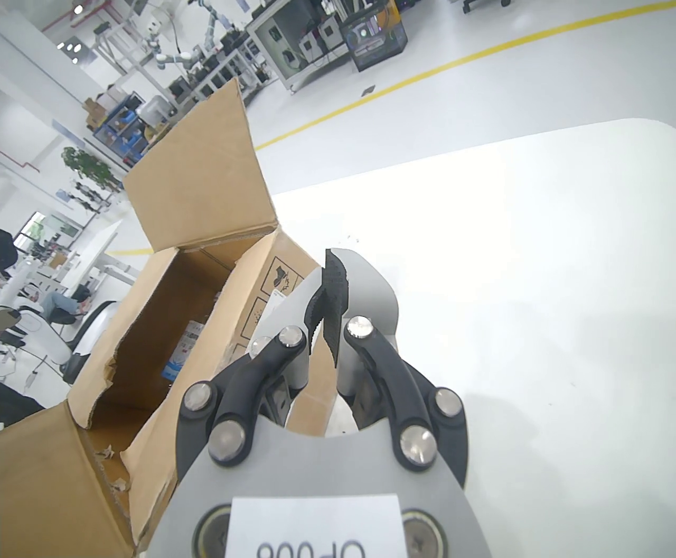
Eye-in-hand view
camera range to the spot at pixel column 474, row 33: 167 cm.
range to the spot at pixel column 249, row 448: 5 cm.
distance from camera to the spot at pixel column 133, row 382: 35 cm.
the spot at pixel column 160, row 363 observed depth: 37 cm.
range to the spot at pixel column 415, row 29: 226 cm.
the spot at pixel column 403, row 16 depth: 261 cm.
